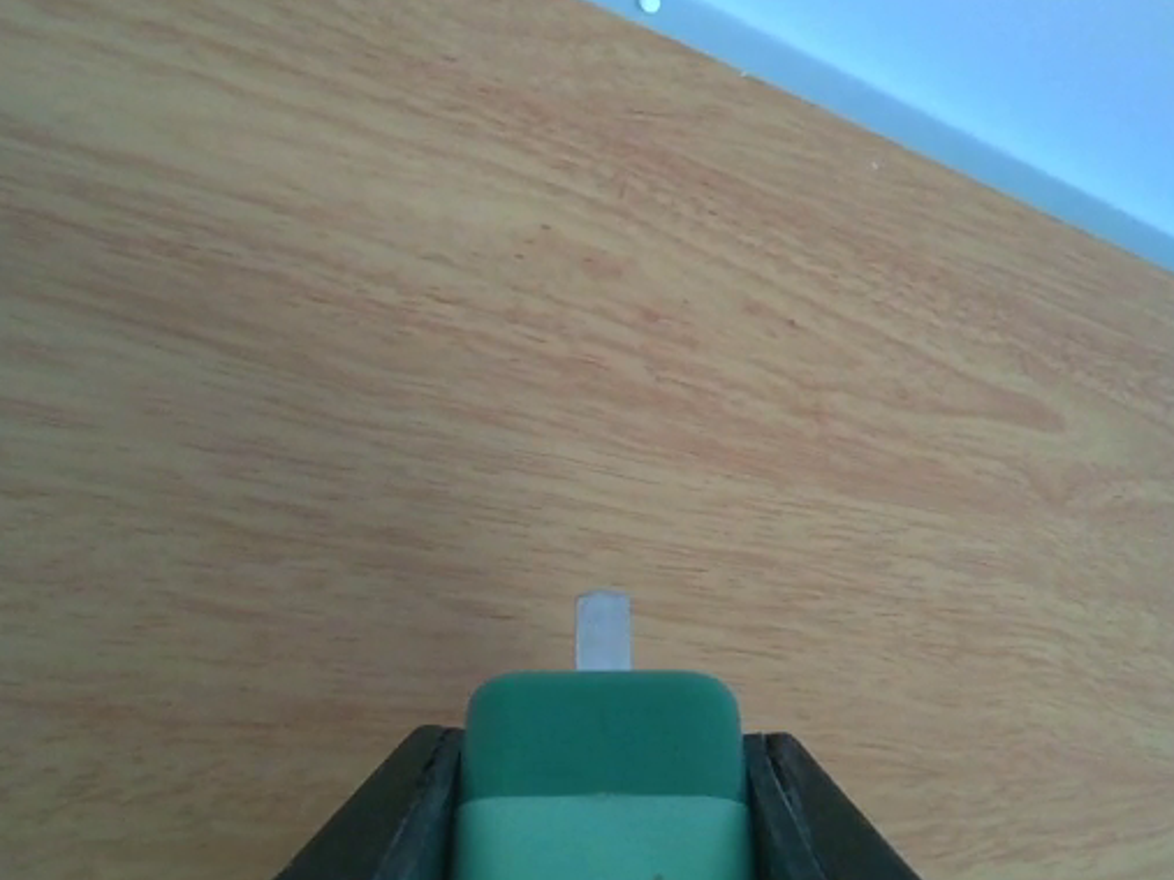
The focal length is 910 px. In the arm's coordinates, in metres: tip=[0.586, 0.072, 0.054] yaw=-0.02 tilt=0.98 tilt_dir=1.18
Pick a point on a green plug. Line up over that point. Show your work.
Green plug: at (603, 860)
Spot straight below the gripper: (605, 779)
Gap right in the image ≈ -0.008 m
Gap up in the image ≈ -0.008 m
Image right, in the arm's axes = (cos(yaw), sin(yaw)) = (cos(-0.02), sin(-0.02)) = (1.000, -0.020)
Image up, in the arm's axes = (-sin(yaw), cos(yaw)) = (0.020, 1.000)
Move = gap right × image right + gap up × image up = -0.008 × (1.000, -0.020) + (-0.008) × (0.020, 1.000) = (-0.008, -0.008) m
Goal = tip + move = (0.586, 0.072) + (-0.008, -0.008) = (0.578, 0.064) m
Distance to move = √((-0.008)² + (-0.008)²) = 0.011 m
Lined up to begin with (within 0.02 m)? 0.011 < 0.02, so yes
